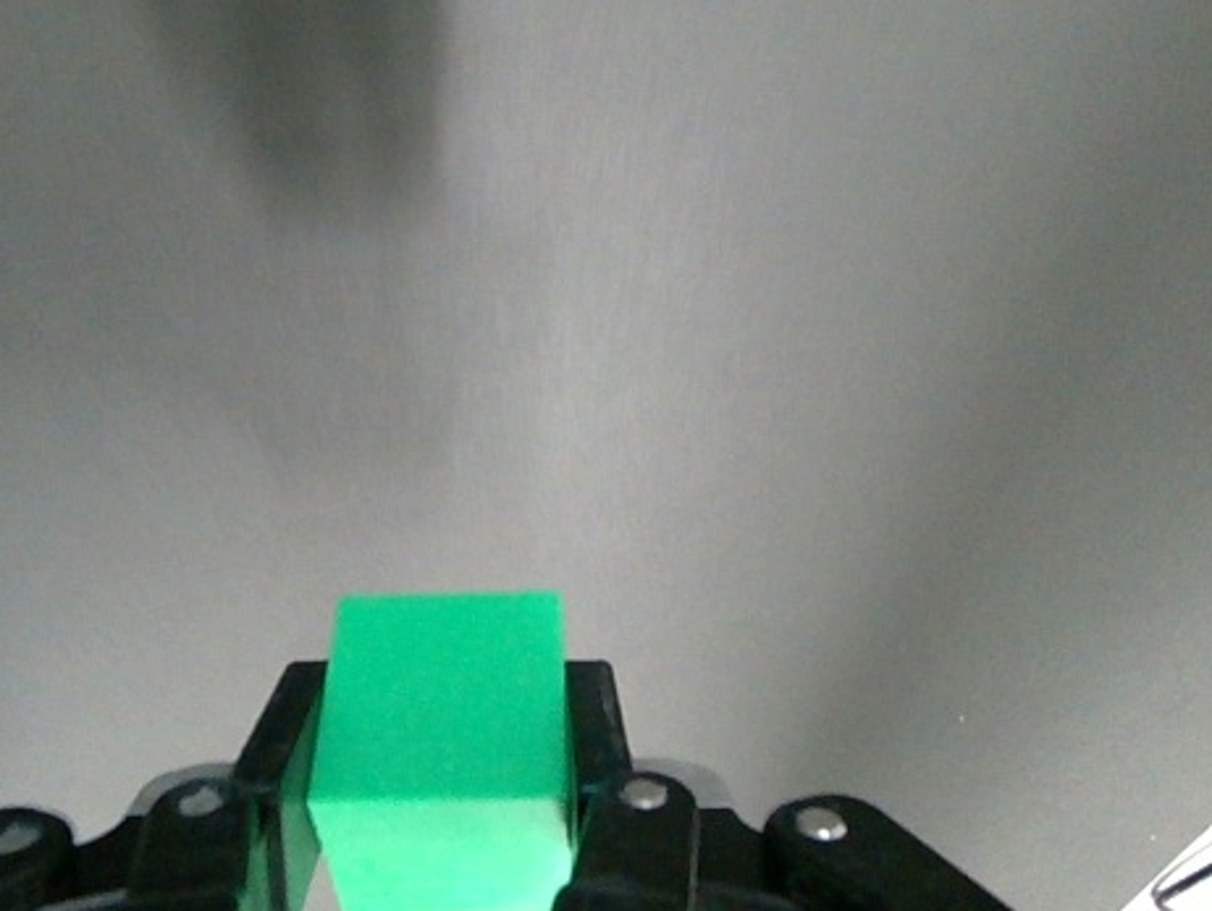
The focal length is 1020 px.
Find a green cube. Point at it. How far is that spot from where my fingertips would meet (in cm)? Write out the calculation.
Where the fingertips would meet: at (450, 763), depth ≈ 16.4 cm
Green cube: at (439, 794), depth ≈ 13.1 cm
Ahead = object depth − fingertip depth = 13.1 − 16.4 = -3.3 cm
Right of the fingertips ≈ 0.1 cm
Down from the fingertips ≈ -0.9 cm
Straight-line distance = √(ahead² + right² + down²) = √((-3.3)² + 0.1² + (-0.9)²) = 3.4 cm
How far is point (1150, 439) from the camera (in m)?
0.27
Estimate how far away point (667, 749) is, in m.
0.36
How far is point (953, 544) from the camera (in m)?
0.29
